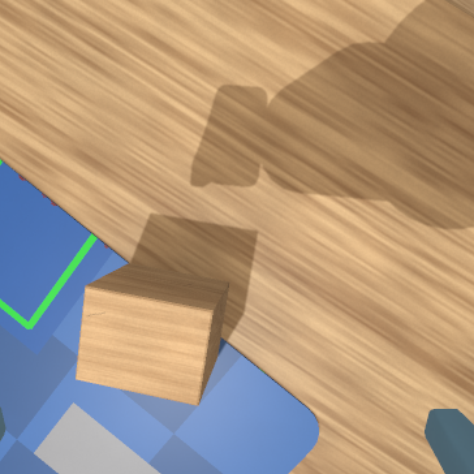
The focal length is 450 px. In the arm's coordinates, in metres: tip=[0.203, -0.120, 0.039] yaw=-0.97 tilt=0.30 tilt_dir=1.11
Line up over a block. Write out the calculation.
Block: pixel (151, 332)
Where the gripper would land: (252, 301)
Error right in the picture ~ -0.030 m
Error up in the picture ~ 0.000 m
Picture right, in the arm's axes = (cos(yaw), sin(yaw)) = (cos(-0.97), sin(-0.97)) = (0.565, -0.825)
Picture up, in the arm's axes = (-sin(yaw), cos(yaw)) = (0.825, 0.565)
Move = error right * picture right + error up * picture up = -0.030 * (0.565, -0.825) + 0.000 * (0.825, 0.565) = (-0.017, 0.025) m
Target = tip + move = (0.203, -0.120) + (-0.017, 0.025) = (0.186, -0.095) m
Length of the move = sqrt((-0.017)**2 + 0.025**2) = 0.030 m
Lined up already (within 0.02 m)? 0.030 >= 0.02, so no
